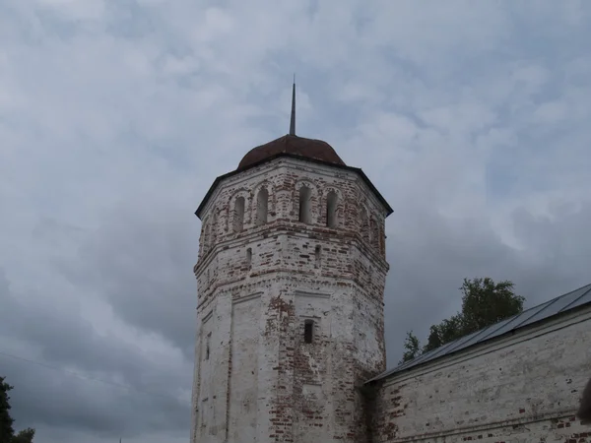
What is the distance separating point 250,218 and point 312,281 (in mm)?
2460

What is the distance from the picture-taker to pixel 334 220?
1531 centimetres

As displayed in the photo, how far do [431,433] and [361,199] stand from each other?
6.88 metres

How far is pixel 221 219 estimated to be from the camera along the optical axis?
1584 cm

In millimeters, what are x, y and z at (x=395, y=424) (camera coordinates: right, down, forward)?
(2091, 4253, 12289)

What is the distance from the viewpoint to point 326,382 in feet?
43.4

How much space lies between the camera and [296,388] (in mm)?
12938

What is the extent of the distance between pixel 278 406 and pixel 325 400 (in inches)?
44.6

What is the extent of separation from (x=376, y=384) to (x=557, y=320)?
5116mm

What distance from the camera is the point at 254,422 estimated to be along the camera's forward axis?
12.7m

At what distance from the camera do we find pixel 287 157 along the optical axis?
15305 millimetres

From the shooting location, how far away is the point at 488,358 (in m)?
10.4

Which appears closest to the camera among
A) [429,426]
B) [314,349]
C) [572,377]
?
[572,377]

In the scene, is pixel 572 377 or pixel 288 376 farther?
pixel 288 376

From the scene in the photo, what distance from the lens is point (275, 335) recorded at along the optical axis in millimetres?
13414

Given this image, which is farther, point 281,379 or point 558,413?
point 281,379

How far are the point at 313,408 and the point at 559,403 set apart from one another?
5.64m

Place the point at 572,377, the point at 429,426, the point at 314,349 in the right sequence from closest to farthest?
the point at 572,377 → the point at 429,426 → the point at 314,349

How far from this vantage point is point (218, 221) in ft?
52.2

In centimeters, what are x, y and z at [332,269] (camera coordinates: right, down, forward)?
(91, 118, 1448)

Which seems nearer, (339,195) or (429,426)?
(429,426)

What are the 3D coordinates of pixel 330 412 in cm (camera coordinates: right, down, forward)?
(77, 422, 1295)

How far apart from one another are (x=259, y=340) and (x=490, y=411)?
550cm
